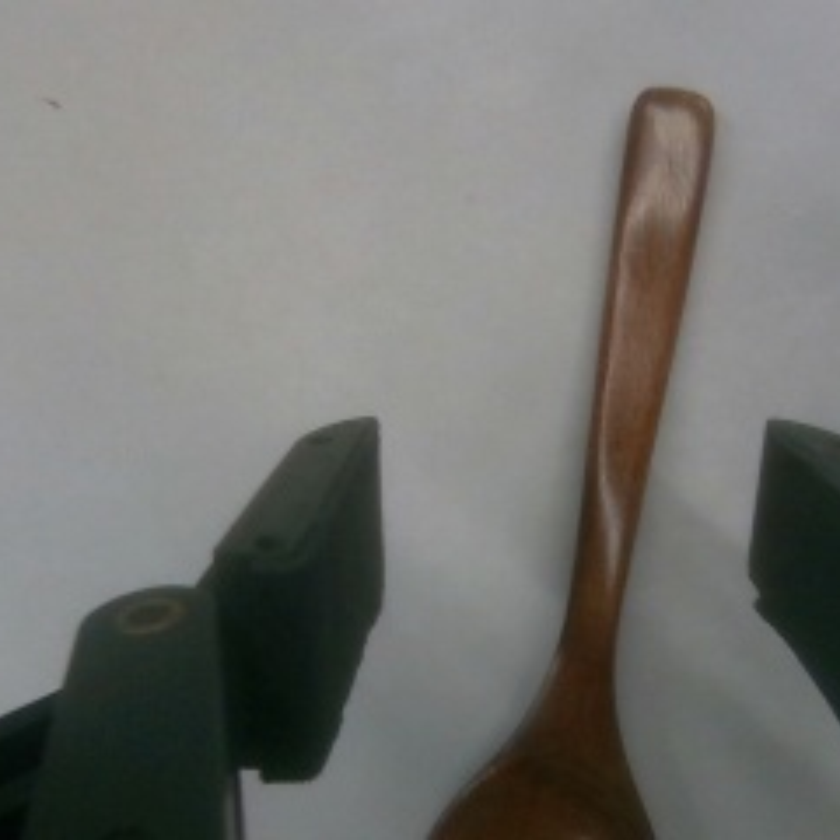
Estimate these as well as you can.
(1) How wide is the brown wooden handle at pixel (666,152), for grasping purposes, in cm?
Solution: 1.2 cm
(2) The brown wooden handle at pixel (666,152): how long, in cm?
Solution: 10.2 cm
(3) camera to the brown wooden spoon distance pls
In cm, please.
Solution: 11.6 cm
